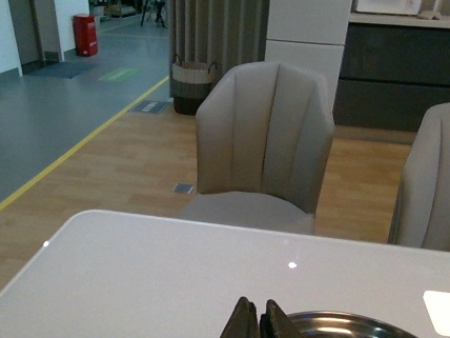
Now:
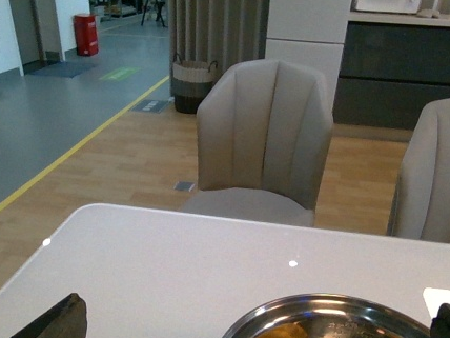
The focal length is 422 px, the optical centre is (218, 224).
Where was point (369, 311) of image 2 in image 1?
[377, 330]
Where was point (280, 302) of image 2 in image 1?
hidden
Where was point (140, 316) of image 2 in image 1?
[136, 329]
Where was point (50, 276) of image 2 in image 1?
[44, 286]
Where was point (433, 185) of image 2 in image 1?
[436, 191]
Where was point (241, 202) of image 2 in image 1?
[240, 206]
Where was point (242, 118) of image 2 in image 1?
[242, 121]
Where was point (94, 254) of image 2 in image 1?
[89, 263]
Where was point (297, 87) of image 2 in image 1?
[297, 90]
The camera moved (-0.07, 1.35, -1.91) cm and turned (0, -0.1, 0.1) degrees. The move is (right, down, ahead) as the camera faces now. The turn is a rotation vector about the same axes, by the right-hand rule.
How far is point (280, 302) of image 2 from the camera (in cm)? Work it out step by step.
Match in image 1: hidden, so can't triangulate
Estimated depth: about 42.4 cm
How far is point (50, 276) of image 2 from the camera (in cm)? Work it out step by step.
Match in image 1: (44, 286)
Lens distortion: small
Without the rotation = (44, 286) rotated by (0, 0.1, -0.1) degrees = (45, 286)
Shift in y = 286 - 276 = 10 px
Pixels from centre = 286 - 224 = 62 px
Depth = (focal length * move down - pixels from centre * move ahead) / shift = (422 * 1.35 - 62 * (-1.91)) / 10 = (569.7 - (-118.42)) / 10 = 688.12 / 10 = 68.8 cm
